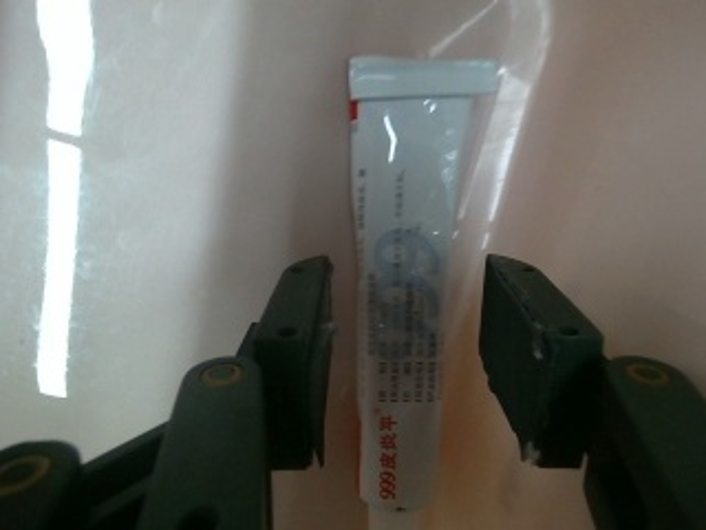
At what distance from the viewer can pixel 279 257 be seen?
0.122 metres

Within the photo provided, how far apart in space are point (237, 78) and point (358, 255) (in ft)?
0.165

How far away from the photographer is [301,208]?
12.1 centimetres

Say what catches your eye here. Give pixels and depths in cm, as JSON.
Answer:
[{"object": "white cream tube", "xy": [413, 221], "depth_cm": 9.8}]

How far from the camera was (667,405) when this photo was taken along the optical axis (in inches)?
2.41

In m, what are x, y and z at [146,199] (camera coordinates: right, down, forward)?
(-0.047, -0.015, 0.111)

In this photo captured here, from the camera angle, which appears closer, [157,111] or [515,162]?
[157,111]

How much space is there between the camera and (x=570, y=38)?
123 mm

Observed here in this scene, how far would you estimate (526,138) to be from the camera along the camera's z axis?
0.425ft

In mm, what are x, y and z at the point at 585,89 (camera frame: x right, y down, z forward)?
(57, -43, 116)

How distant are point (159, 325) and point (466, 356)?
79 millimetres

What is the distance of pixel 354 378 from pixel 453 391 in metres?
0.032

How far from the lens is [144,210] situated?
11.1cm

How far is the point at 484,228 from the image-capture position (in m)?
0.126

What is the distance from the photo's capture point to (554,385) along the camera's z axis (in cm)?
7.2

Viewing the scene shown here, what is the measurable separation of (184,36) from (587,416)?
10.8 cm

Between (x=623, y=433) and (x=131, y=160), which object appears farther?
(x=131, y=160)

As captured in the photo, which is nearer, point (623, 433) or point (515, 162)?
point (623, 433)
